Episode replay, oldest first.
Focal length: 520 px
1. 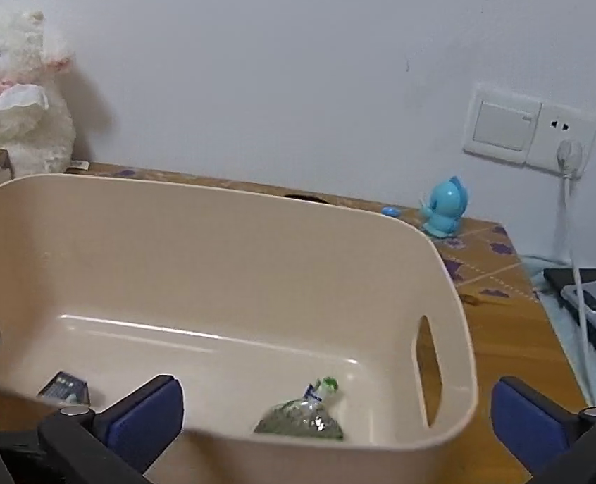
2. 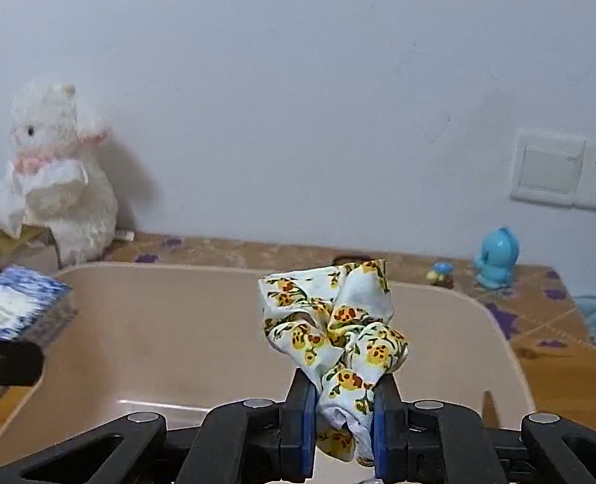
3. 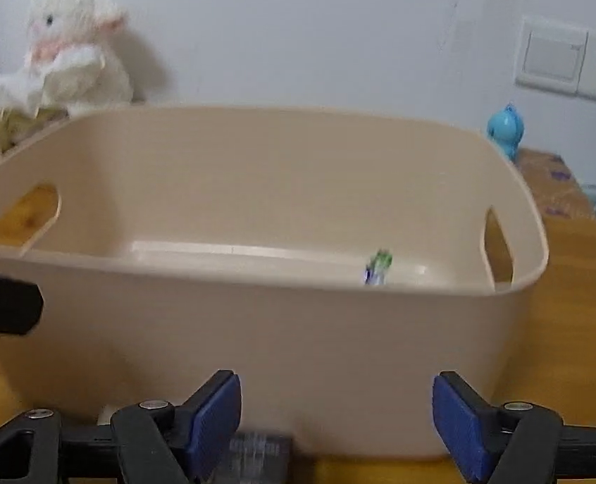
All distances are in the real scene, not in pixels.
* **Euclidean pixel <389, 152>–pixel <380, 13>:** 34.1 cm
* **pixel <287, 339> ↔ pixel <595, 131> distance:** 62.8 cm
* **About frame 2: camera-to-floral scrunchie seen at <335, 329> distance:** 13.8 cm
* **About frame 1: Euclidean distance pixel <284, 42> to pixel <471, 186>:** 30.6 cm
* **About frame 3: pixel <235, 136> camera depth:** 37.6 cm
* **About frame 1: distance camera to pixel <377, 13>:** 58.6 cm
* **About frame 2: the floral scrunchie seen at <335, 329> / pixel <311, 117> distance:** 52.7 cm
